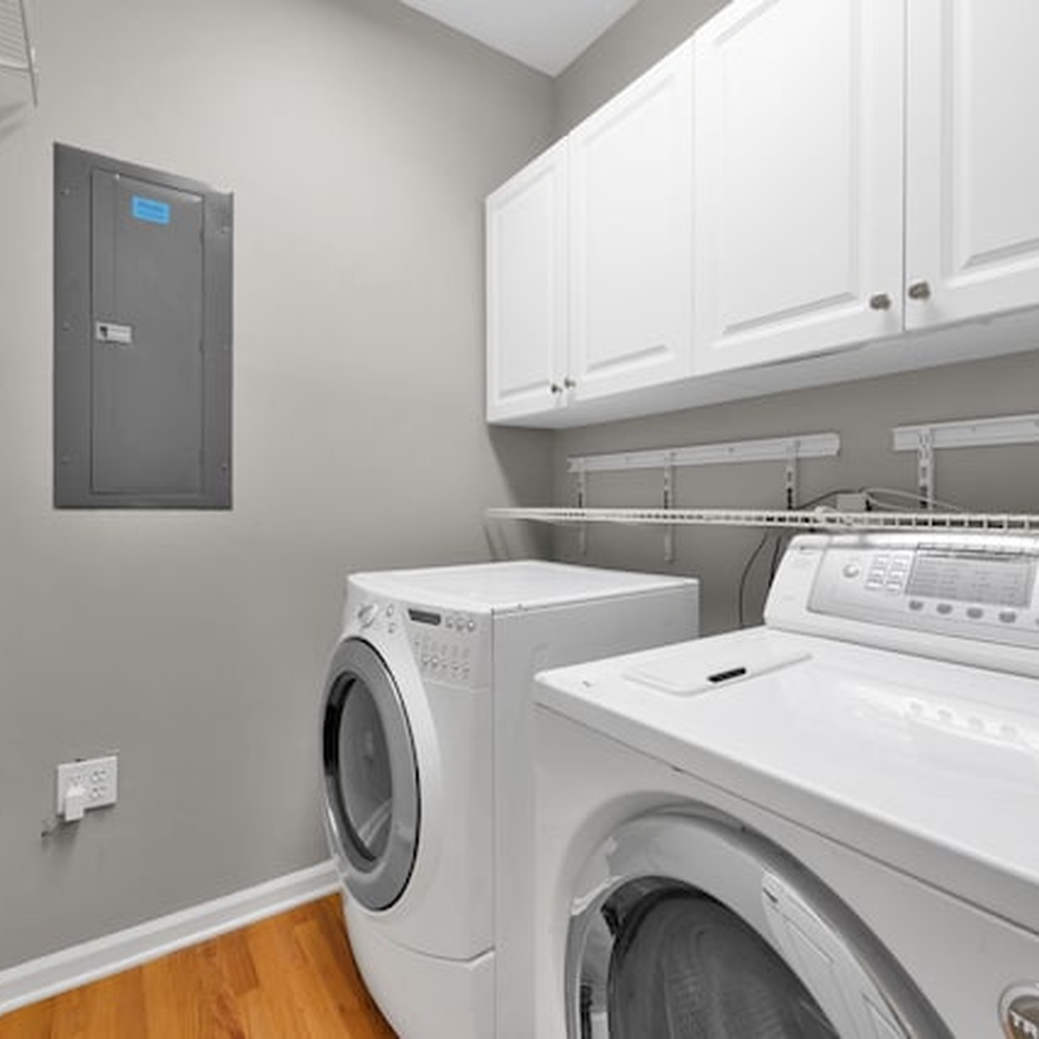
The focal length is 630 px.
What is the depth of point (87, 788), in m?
1.561
